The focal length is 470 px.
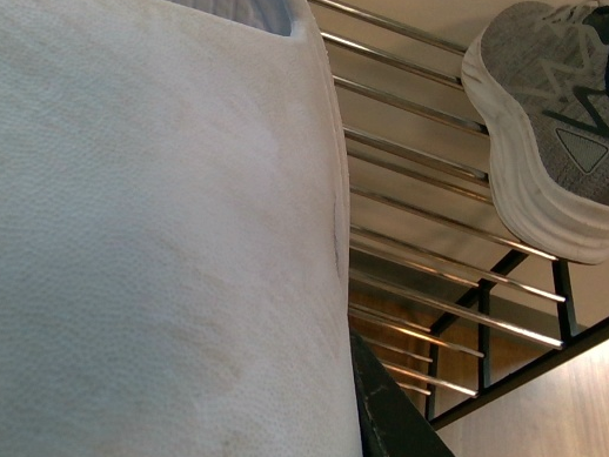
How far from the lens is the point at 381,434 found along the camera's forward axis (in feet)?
0.217

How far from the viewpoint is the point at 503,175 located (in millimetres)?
310

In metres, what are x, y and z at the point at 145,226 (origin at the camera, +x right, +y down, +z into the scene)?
(-0.020, 0.000, 0.060)

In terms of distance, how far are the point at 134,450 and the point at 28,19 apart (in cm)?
5.7

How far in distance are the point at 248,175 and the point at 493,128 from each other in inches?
12.58

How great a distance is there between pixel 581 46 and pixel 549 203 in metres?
0.101

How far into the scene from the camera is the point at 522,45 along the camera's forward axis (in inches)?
13.47

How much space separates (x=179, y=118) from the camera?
64 millimetres

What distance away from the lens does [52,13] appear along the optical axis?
6.2cm

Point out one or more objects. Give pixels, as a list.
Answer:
- bars [453, 261]

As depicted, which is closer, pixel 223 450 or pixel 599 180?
pixel 223 450

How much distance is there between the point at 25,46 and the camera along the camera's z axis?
0.196ft

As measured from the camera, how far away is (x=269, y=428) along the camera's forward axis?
2.38 inches

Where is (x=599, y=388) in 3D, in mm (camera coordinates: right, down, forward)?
(573, 311, 909)

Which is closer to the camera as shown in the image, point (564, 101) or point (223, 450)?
point (223, 450)

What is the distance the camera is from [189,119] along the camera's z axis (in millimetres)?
65

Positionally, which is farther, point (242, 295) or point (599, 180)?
point (599, 180)
